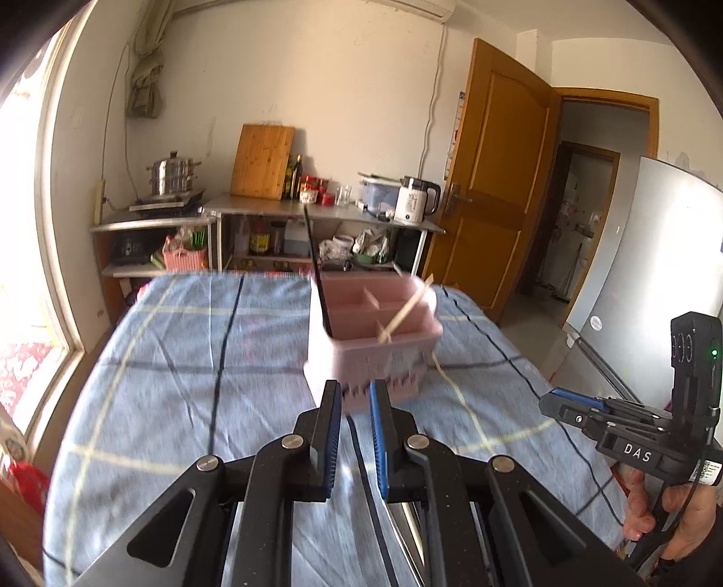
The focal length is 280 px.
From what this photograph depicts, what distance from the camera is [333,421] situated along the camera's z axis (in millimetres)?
93

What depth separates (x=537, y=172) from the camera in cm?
135.7

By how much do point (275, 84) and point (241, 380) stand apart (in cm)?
163.8

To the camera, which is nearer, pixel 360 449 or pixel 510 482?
pixel 510 482

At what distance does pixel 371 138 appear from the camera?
55.89 inches

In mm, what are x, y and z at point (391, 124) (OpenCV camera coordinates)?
(203, -1164, 1391)

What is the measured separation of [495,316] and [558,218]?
6.556ft

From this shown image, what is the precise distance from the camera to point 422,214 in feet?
4.258

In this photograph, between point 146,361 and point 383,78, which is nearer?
point 146,361

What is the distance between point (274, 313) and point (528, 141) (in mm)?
1788

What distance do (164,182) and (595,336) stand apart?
1967mm

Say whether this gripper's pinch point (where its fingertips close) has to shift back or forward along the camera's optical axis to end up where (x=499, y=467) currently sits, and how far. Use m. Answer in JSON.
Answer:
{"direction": "back", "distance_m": 0.067}

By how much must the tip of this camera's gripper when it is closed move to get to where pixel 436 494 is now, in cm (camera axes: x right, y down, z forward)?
(2.0, 1.0, -7.3)

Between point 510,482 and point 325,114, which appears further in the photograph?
point 325,114

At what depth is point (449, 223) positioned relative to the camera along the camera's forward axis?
1.454 m

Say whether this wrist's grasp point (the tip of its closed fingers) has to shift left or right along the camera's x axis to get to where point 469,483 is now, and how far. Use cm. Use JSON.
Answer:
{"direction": "right", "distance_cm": 3.3}

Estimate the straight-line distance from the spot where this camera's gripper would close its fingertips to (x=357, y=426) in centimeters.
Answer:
20.7

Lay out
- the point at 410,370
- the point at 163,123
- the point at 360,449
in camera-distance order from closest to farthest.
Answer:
1. the point at 360,449
2. the point at 410,370
3. the point at 163,123

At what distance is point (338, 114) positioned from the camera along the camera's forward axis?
1303 millimetres

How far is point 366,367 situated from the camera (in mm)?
303

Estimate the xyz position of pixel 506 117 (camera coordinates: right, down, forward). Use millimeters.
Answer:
(862, -1153, 1129)

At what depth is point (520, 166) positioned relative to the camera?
131.7 centimetres

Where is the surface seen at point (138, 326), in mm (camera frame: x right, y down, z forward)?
(-380, 18, 369)

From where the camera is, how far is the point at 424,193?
1.233m

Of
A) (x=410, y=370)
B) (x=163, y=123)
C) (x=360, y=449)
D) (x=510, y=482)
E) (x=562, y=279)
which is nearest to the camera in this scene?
(x=510, y=482)

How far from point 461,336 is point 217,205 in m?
1.171

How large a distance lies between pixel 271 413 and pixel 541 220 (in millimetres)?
3367
